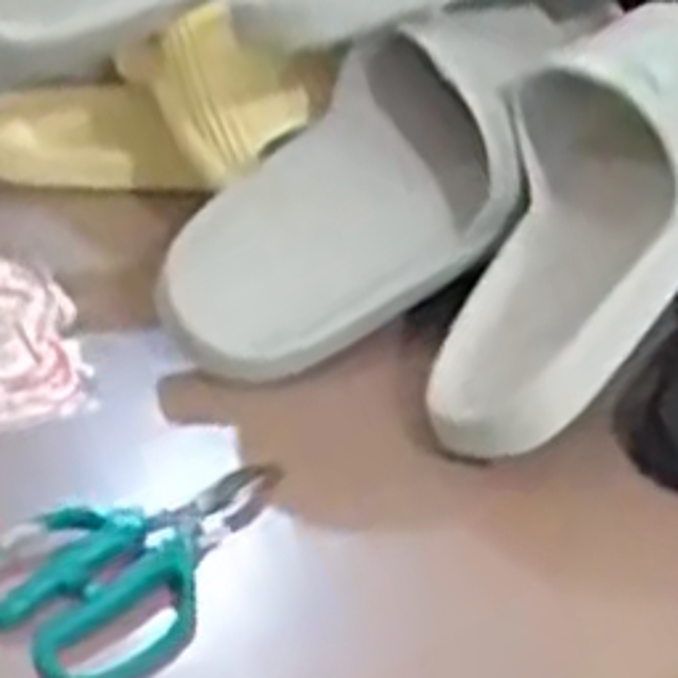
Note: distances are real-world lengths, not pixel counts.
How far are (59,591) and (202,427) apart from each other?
13.0 cm

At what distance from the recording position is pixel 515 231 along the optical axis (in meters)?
0.782

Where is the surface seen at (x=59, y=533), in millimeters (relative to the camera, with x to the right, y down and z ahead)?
(-113, 78, 662)

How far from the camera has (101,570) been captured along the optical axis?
0.647 m

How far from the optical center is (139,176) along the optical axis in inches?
37.77

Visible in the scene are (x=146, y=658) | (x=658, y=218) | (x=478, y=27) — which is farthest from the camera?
(x=478, y=27)

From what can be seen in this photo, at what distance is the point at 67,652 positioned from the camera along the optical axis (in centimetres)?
61.2

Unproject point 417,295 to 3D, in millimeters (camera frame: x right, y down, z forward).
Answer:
(37, -20, 792)

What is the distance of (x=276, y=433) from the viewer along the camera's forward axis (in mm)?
751

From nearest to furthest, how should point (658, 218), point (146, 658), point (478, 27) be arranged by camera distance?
point (146, 658) < point (658, 218) < point (478, 27)

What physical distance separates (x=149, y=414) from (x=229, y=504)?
79mm

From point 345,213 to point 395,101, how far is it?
0.058 metres

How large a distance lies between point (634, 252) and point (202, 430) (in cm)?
20.5

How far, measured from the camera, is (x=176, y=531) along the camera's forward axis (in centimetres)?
66.9

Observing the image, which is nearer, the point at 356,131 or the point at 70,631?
the point at 70,631

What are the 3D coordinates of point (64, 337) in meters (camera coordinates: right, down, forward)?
(-0.131, -0.001, 0.794)

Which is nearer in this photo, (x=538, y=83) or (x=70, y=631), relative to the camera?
(x=70, y=631)

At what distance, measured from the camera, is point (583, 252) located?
730mm

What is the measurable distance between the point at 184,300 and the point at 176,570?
17.9 centimetres

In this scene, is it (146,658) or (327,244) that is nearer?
(146,658)

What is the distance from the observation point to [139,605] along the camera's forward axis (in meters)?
0.634

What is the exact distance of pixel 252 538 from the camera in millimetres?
694

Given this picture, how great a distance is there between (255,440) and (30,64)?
291 millimetres
